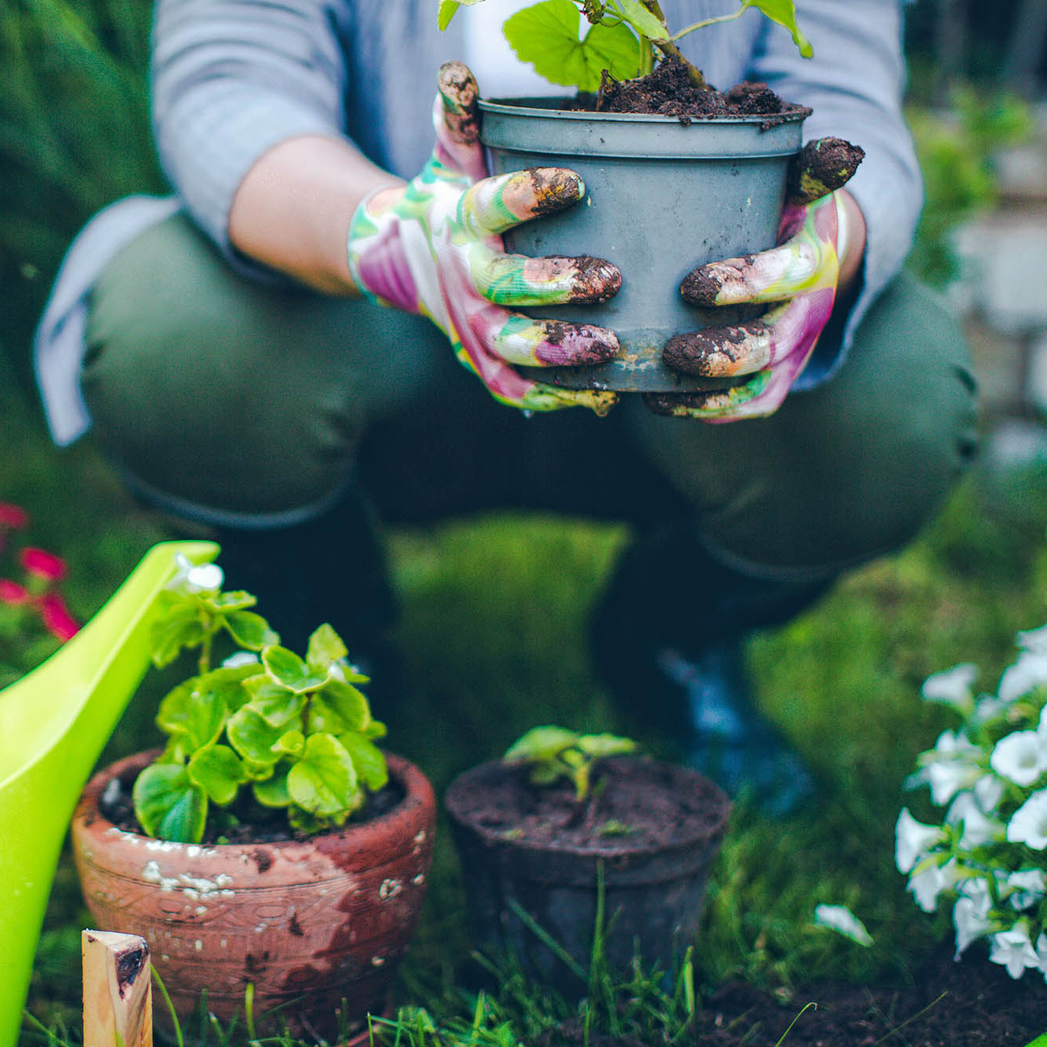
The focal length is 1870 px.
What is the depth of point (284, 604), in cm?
116.6
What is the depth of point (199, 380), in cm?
107.7
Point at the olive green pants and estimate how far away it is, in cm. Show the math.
Position in the image: (454, 450)
Edge pixels: (81, 374), (960, 468)
Size in the image = √((960 − 81)² + (468 − 374)²) = 884 px
Real size ≈ 51.7 cm
Depth = focal length × real size / size in the image = 1870 × 51.7 / 884 = 109.4 cm
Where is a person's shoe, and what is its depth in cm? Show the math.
Position in the image: (734, 732)
Edge pixels: (671, 649), (791, 811)
Size in the image = √((791 − 671)² + (811 − 649)²) = 202 px
Real size ≈ 12.8 cm
Depth = focal length × real size / size in the image = 1870 × 12.8 / 202 = 118.5 cm
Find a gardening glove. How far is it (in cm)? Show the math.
Position in the image: (473, 261)
Edge pixels: (438, 69), (600, 413)
Size in the image = √((600 − 438)² + (413 − 69)²) = 380 px
Real size ≈ 18.0 cm
Depth = focal length × real size / size in the image = 1870 × 18.0 / 380 = 88.6 cm
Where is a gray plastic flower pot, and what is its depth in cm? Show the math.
Position in the image: (645, 217)
Edge pixels: (627, 113), (677, 391)
Size in the image = √((677 − 627)² + (391 − 113)²) = 282 px
Real size ≈ 12.8 cm
Depth = focal length × real size / size in the image = 1870 × 12.8 / 282 = 84.9 cm
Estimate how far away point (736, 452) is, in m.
1.083
